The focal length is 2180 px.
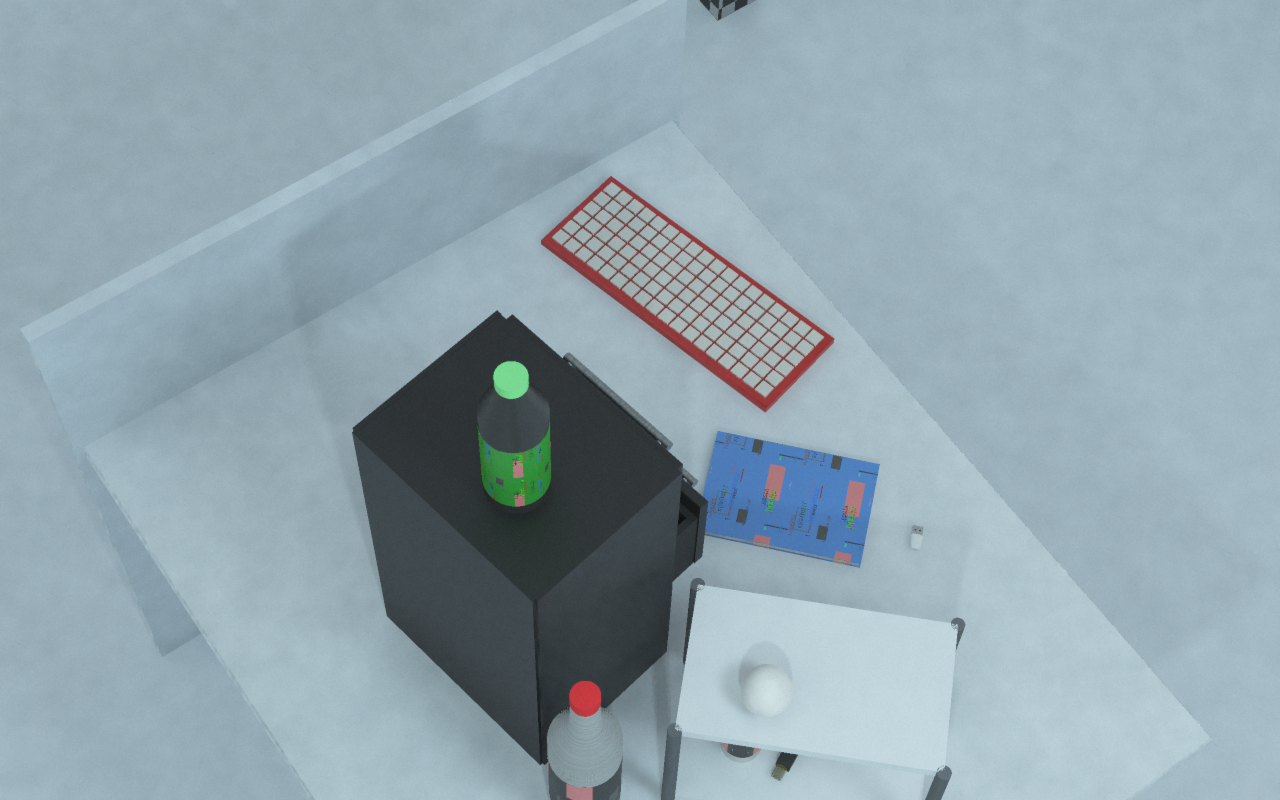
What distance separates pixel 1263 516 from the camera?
10.518 ft

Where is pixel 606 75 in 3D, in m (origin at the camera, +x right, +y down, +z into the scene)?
(-0.040, -0.389, 2.611)

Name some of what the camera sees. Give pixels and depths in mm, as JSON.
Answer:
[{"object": "bottle", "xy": [585, 749], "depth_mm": 2132}, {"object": "keyboard", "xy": [688, 293], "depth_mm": 2637}]

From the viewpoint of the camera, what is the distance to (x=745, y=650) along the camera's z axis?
2.207 metres

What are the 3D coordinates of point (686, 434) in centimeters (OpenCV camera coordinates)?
(5.5, 4.1, 256.0)

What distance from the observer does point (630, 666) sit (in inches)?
92.60

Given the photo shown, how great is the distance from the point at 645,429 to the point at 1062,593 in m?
0.599

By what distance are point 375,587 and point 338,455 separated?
0.578 ft

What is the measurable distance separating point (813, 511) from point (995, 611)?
0.769 feet

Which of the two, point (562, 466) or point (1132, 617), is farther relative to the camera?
point (1132, 617)

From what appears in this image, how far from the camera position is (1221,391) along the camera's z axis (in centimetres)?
331.0

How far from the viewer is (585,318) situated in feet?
8.648

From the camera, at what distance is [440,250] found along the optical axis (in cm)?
268.0

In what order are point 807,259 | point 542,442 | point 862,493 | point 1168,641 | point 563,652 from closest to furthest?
point 542,442, point 563,652, point 862,493, point 1168,641, point 807,259

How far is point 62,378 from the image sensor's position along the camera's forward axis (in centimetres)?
240.4

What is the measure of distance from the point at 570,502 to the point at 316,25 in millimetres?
1804

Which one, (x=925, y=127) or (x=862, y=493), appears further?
(x=925, y=127)

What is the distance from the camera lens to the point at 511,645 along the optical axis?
2.130m
